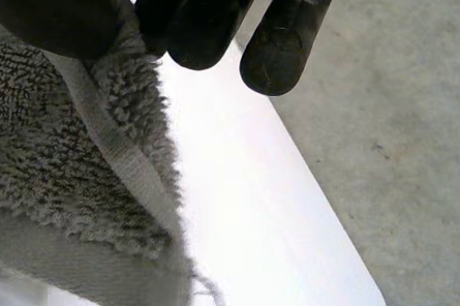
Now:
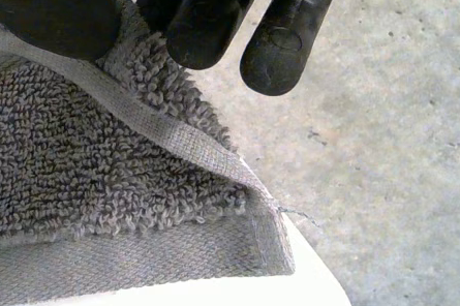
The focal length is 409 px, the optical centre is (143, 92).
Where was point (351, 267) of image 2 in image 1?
[396, 280]
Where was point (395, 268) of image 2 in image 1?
[442, 291]
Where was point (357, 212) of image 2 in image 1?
[410, 229]
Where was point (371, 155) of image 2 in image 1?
[434, 177]
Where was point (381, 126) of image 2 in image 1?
[449, 150]
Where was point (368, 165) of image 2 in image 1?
[429, 186]
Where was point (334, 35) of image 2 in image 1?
[413, 54]
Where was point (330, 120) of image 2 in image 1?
[396, 136]
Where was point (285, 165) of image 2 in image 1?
[344, 171]
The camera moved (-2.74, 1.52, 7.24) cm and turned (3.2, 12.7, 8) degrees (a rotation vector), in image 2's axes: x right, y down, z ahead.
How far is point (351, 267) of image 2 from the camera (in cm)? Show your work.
Match in image 1: (396, 280)
Lens distortion: small
Corrected for the turn = (396, 280) rotated by (-3.2, -12.7, -8) degrees = (311, 258)
Parallax in x = 311 − 351 = -40 px
Pixels from centre = 311 − 143 = 168 px
Depth = (focal length × move right − pixels from centre × move ahead) ÷ parallax = (409 × (-2.74) − 168 × 7.24) ÷ (-40) = (-1120.66 − 1216.32) ÷ (-40) = -2336.98 ÷ (-40) = 58.4 cm
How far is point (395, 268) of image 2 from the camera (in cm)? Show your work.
Match in image 1: (442, 291)
Lens distortion: too large to triangulate
Depth by eye ≈ 56.1 cm
